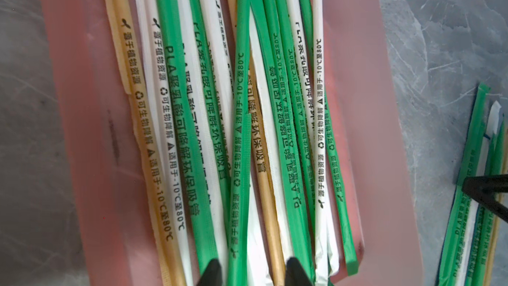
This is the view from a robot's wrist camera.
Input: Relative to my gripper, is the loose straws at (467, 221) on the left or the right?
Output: right
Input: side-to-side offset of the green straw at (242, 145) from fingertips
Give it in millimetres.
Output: left by 8 mm
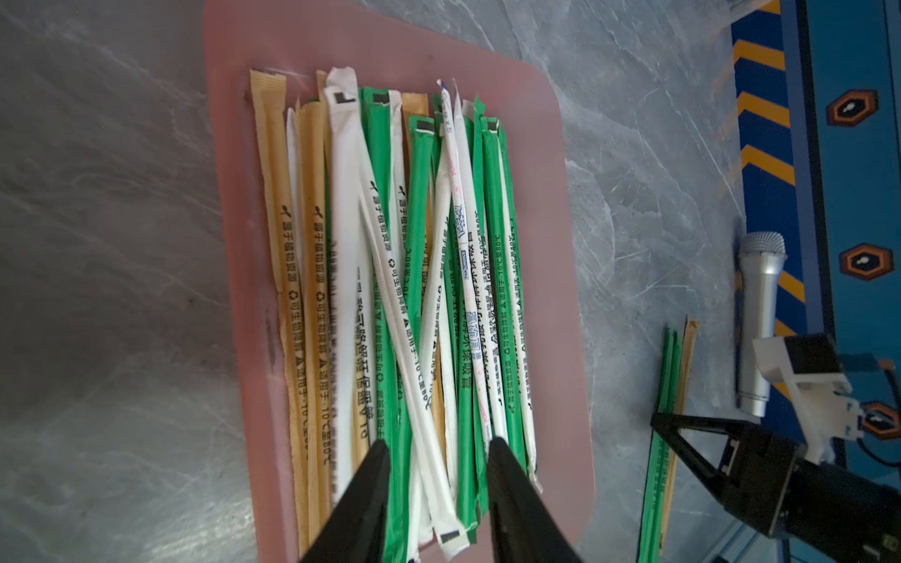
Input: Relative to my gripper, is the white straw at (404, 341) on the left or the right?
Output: left
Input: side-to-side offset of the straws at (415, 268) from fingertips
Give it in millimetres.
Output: left by 15 mm
